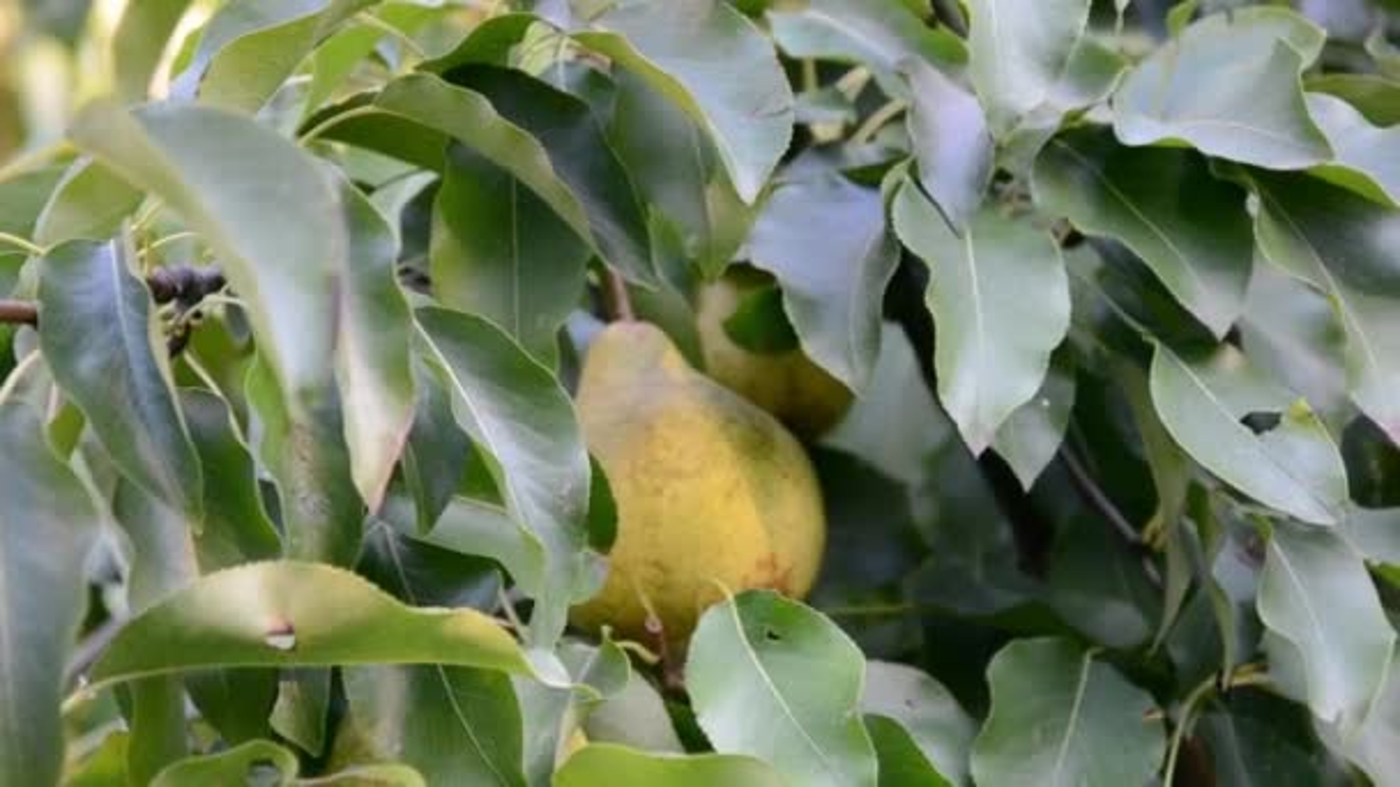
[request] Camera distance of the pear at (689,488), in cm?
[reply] 86.4 centimetres
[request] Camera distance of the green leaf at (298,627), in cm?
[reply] 71.0 centimetres
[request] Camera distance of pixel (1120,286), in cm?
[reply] 90.0 centimetres
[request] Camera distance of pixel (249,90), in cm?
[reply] 77.1 centimetres
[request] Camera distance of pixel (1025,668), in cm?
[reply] 86.2 centimetres
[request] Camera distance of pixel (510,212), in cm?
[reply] 81.4 centimetres
